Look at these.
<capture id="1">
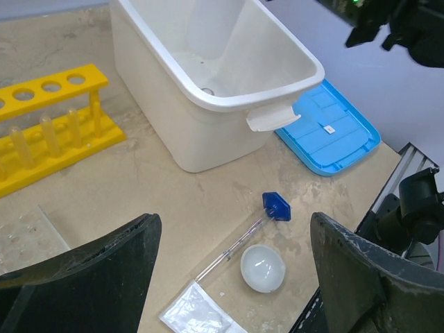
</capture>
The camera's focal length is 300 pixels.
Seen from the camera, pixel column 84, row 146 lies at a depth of 450 mm.
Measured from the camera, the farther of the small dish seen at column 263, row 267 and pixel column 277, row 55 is pixel column 277, row 55.
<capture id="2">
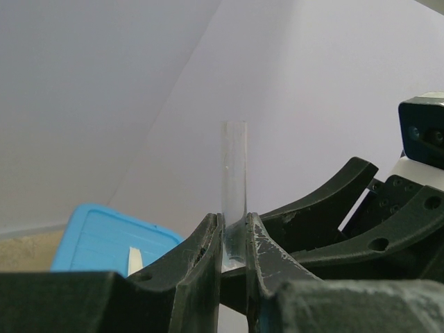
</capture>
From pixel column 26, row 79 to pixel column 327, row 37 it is 628 mm.
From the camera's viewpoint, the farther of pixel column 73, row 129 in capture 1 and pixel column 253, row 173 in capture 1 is pixel column 253, row 173 in capture 1.
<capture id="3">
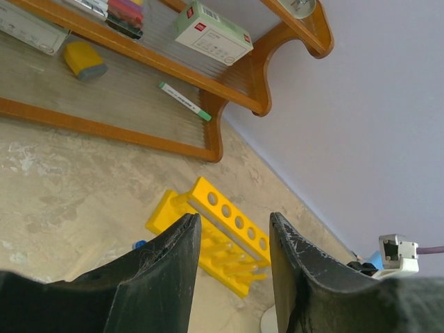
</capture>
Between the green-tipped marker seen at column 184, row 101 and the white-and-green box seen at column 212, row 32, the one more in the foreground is the white-and-green box.
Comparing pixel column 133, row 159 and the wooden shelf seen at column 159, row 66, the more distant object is pixel column 133, row 159.
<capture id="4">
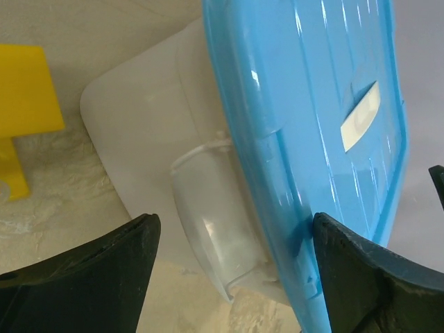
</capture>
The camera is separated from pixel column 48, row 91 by 147 mm.
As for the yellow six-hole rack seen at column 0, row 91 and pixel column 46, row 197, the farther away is pixel column 46, row 197.
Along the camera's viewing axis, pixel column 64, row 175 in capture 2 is 740 mm out.
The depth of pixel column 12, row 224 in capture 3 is 361 mm.
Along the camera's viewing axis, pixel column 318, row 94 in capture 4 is 167 mm out.
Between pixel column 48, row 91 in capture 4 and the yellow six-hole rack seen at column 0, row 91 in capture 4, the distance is 18 mm.
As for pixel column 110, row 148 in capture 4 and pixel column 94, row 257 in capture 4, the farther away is pixel column 110, row 148 in capture 4.
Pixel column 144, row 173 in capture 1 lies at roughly 464 mm from the camera.
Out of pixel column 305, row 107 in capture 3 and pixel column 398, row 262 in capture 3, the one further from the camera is pixel column 305, row 107 in capture 3.
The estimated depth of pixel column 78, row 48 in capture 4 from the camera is 251 mm.
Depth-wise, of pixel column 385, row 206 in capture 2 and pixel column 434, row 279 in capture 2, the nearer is pixel column 434, row 279 in capture 2.
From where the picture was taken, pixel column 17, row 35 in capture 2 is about 499 mm away.
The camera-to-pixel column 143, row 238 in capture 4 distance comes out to 126 mm.
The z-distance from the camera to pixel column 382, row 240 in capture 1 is 481 mm.
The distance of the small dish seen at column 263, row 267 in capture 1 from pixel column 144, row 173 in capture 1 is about 223 mm.
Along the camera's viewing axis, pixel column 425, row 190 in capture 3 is 697 mm out.
